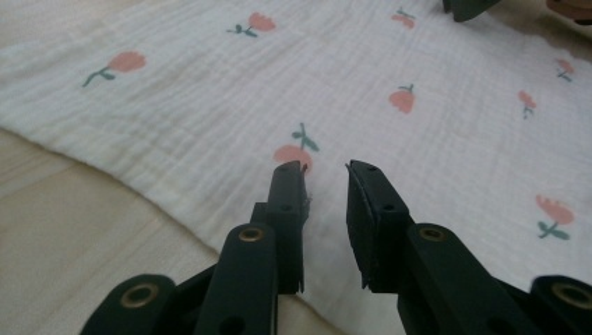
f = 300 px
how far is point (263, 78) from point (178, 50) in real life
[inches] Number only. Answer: 1.8
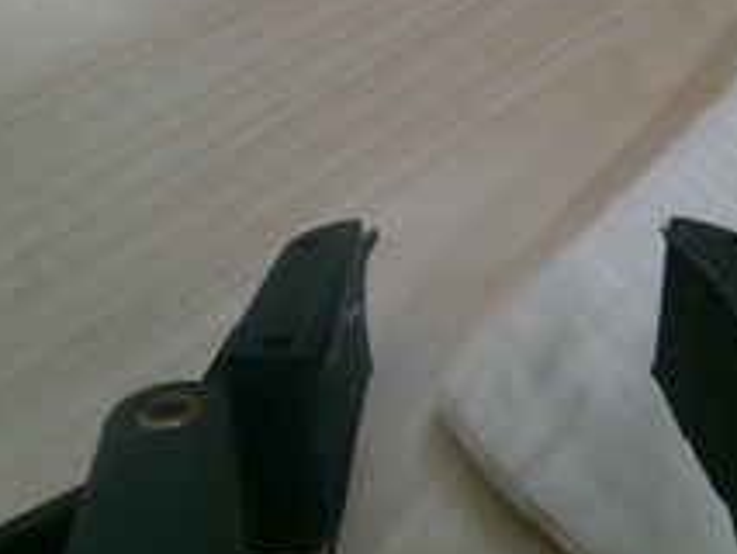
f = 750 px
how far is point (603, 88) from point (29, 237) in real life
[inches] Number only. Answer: 4.9
